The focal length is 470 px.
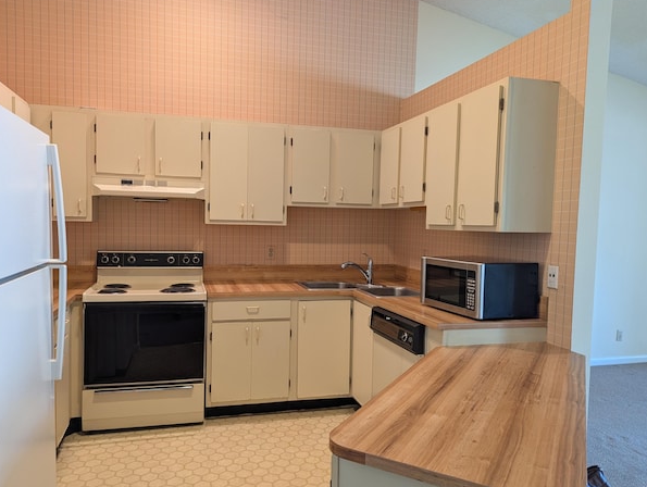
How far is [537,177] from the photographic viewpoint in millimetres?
2402

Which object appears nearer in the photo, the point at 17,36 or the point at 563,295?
the point at 563,295

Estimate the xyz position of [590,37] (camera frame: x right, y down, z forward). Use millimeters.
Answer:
(1268, -977, 2235)

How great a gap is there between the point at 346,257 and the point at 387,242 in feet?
1.36

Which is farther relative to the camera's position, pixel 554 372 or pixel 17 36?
pixel 17 36

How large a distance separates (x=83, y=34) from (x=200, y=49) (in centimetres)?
85

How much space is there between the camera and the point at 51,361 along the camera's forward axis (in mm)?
1796

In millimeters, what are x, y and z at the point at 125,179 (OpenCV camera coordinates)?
(-1414, -454, 3300)

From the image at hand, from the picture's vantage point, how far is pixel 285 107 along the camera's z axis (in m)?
3.89

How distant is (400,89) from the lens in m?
4.14

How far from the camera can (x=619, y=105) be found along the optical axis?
470cm

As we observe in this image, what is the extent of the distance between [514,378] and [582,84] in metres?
1.46

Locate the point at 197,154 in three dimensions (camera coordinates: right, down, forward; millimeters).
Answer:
(-934, -655, 3428)

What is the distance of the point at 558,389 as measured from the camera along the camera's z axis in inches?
67.1

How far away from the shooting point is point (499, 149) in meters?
2.38

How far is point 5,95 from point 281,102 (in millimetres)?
1937

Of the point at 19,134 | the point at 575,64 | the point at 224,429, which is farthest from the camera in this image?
the point at 224,429

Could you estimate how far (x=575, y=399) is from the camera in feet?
5.30

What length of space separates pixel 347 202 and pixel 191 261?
1.32m

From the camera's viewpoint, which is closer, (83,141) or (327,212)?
(83,141)

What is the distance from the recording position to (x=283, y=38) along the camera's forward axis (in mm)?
3841

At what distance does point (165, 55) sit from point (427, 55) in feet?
7.33

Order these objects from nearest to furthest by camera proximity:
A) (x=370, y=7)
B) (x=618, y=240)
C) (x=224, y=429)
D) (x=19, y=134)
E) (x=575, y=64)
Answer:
(x=19, y=134) → (x=575, y=64) → (x=224, y=429) → (x=370, y=7) → (x=618, y=240)
